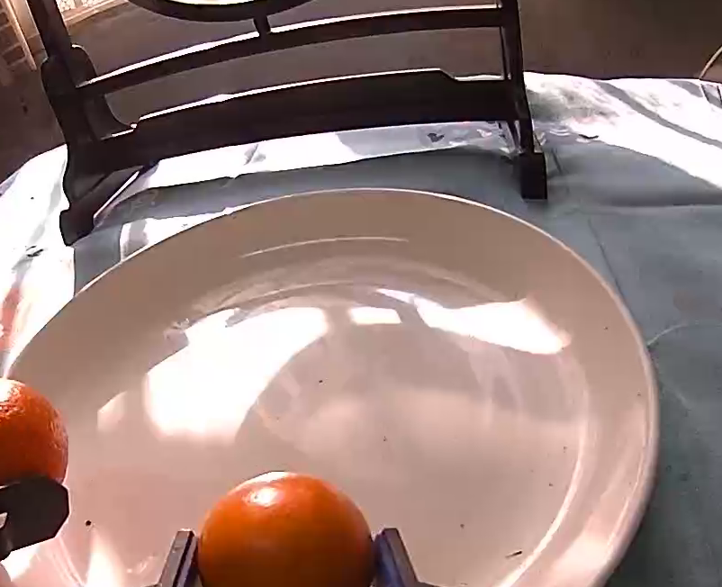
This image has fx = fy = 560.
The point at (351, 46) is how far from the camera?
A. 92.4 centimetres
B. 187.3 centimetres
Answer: A
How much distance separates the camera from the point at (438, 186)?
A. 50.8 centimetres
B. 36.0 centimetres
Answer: B
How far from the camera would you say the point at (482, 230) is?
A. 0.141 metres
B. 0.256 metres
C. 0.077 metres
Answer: B
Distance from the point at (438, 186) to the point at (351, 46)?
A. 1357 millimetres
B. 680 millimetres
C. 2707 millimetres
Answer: B
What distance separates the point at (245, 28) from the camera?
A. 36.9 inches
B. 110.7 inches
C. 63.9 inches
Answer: A
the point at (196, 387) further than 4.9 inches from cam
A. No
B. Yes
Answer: B
